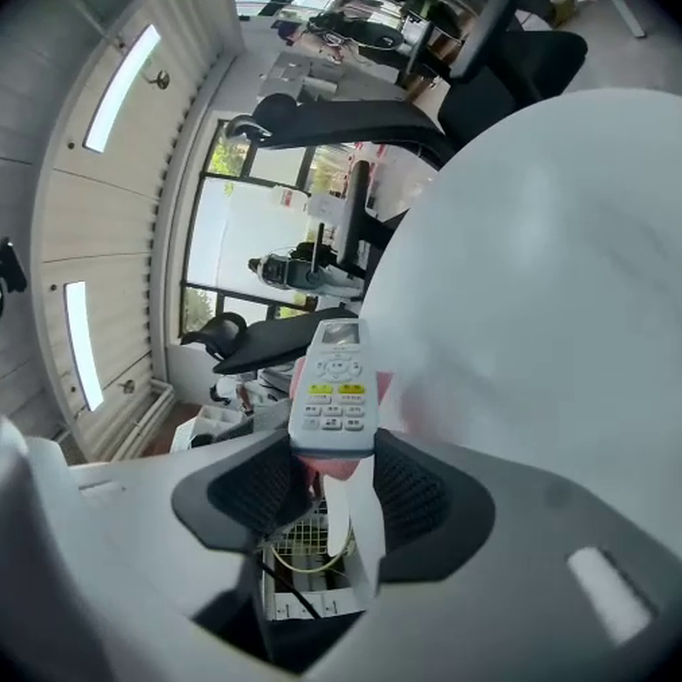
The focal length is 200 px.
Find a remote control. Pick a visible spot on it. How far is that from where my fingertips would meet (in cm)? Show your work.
Where the fingertips would meet: at (322, 429), depth ~ 10.7 cm
Remote control: at (334, 407), depth ~ 10.2 cm
Forward = object depth - fingertip depth = 10.2 - 10.7 = -0.5 cm
Right of the fingertips ~ 0.7 cm
Down from the fingertips ~ -1.4 cm
Straight-line distance = sqrt(forward**2 + right**2 + down**2) = sqrt((-0.5)**2 + 0.7**2 + (-1.4)**2) = 1.6 cm
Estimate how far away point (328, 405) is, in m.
0.103
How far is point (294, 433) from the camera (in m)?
0.094
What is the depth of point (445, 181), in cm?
18.2
